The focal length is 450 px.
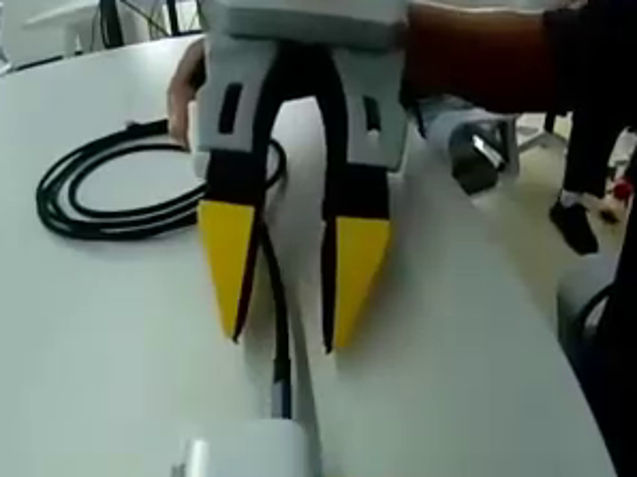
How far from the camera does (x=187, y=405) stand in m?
0.150

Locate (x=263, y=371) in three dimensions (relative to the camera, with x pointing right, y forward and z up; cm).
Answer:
(-2.0, 16.4, -5.0)

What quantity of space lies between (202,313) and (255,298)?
2.4 cm

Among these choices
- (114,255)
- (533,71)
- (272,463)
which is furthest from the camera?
(533,71)

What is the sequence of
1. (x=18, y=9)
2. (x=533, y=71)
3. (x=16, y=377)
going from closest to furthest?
(x=16, y=377)
(x=533, y=71)
(x=18, y=9)

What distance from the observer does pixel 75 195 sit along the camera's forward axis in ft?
0.880

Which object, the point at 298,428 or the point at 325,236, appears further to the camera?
the point at 325,236

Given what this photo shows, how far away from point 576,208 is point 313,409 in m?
1.603

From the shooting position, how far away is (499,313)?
190mm

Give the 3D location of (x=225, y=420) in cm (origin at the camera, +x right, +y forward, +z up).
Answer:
(-3.1, 14.6, -6.3)

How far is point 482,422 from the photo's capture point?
14.7 cm

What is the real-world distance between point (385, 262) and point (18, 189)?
264mm

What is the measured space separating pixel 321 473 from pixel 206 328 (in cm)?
7.9

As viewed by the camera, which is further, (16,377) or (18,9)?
(18,9)

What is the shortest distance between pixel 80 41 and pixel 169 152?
6.927 feet

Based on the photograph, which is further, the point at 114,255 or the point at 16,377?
the point at 114,255

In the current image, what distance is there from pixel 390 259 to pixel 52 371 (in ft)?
0.530

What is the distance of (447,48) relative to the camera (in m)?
0.296

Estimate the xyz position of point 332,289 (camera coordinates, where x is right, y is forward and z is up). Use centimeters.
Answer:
(0.5, 16.5, -1.9)

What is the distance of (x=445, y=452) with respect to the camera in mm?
138

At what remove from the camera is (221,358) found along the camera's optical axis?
0.168 metres

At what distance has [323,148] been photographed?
12.28 inches

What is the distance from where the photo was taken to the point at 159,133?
33.9cm
